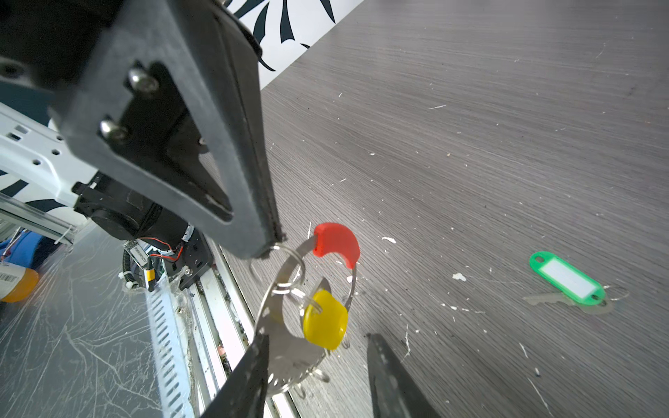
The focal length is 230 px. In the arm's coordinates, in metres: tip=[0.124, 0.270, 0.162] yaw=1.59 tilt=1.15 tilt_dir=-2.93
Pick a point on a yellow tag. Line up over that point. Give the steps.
Yellow tag: pixel (324, 327)
Spot straight below the gripper: (384, 374)
Gap right in the picture ≈ -0.006 m
Gap up in the picture ≈ 0.011 m
Picture right, in the arm's axes = (cos(yaw), sin(yaw)) = (cos(1.59), sin(1.59)) = (-0.019, 1.000)
Picture up, in the arm's axes = (-sin(yaw), cos(yaw)) = (-1.000, -0.019)
Move = gap right × picture right + gap up × picture up = -0.006 × (-0.019, 1.000) + 0.011 × (-1.000, -0.019) = (-0.011, -0.006) m
Target = tip + move = (0.124, 0.270) + (-0.011, -0.006) = (0.113, 0.264) m
Distance to move = √((-0.011)² + (-0.006)²) = 0.013 m
Lined up to begin with (within 0.02 m)? 0.013 < 0.02, so yes
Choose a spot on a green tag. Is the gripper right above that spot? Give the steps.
Green tag: pixel (582, 289)
Spot straight below the gripper: (384, 374)
Gap right in the picture ≈ 0.163 m
Gap up in the picture ≈ 0.047 m
Picture right, in the arm's axes = (cos(yaw), sin(yaw)) = (cos(1.59), sin(1.59)) = (-0.019, 1.000)
Picture up, in the arm's axes = (-sin(yaw), cos(yaw)) = (-1.000, -0.019)
Move = gap right × picture right + gap up × picture up = 0.163 × (-0.019, 1.000) + 0.047 × (-1.000, -0.019) = (-0.050, 0.162) m
Target = tip + move = (0.124, 0.270) + (-0.050, 0.162) = (0.074, 0.432) m
Distance to move = √((-0.050)² + 0.162²) = 0.170 m
Lined up (within 0.02 m)? 0.170 ≥ 0.02, so no
